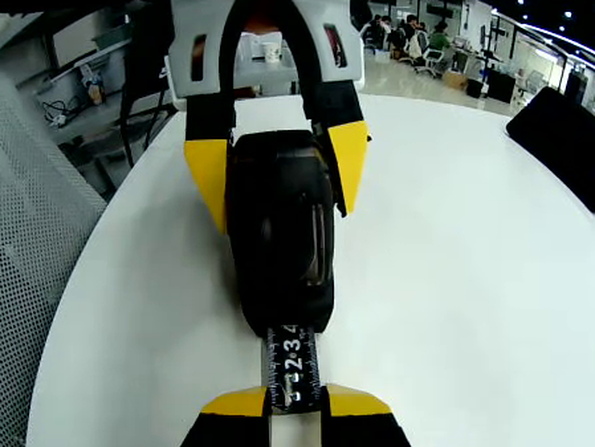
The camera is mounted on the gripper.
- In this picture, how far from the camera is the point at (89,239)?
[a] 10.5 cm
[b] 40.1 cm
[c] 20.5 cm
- c
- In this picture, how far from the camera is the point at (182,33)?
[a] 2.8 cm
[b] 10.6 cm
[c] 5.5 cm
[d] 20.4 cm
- b
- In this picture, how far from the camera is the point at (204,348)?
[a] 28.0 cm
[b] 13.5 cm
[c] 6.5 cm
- b
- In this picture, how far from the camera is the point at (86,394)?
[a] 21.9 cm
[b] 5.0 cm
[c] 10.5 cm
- c
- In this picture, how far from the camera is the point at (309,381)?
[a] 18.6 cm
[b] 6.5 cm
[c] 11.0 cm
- c
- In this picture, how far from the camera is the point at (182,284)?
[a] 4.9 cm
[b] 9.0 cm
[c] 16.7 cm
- c
